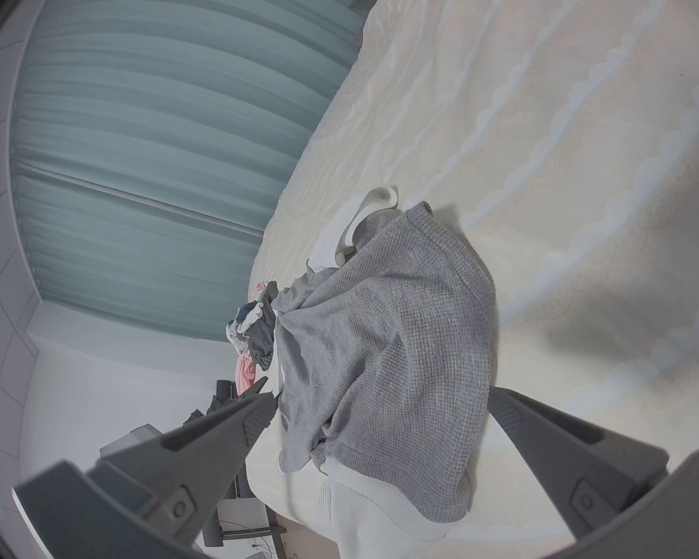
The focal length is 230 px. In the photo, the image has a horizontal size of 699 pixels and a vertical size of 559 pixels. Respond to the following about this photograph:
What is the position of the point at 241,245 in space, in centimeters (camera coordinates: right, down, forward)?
(-84.5, -25.9, 171.1)

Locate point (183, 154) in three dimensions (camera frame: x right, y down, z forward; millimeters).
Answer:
(-1046, -757, 1150)

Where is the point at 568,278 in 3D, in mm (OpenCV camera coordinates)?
(129, -1, 99)

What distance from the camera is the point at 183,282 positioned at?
1.822 metres

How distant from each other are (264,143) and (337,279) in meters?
1.368

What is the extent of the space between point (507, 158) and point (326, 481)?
0.406 meters

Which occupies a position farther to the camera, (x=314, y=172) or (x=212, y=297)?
(x=212, y=297)

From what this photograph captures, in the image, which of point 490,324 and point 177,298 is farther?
point 177,298

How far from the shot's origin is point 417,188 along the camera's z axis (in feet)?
0.787

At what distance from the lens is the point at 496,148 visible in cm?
15.7

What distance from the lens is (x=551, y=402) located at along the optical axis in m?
0.093

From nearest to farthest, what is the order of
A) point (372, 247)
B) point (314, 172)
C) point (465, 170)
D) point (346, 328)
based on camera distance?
point (465, 170), point (372, 247), point (346, 328), point (314, 172)

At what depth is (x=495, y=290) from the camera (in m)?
0.144

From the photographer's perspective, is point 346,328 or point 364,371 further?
point 346,328

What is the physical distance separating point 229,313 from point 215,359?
2.000 ft

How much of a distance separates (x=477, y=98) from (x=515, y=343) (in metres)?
0.237

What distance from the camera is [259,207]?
153.7 cm

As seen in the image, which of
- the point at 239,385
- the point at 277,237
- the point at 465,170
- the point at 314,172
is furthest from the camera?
the point at 277,237

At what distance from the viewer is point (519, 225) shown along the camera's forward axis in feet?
0.437

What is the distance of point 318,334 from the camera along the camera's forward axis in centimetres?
35.8

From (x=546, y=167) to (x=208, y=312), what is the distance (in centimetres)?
259.5

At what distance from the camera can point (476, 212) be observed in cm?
16.9
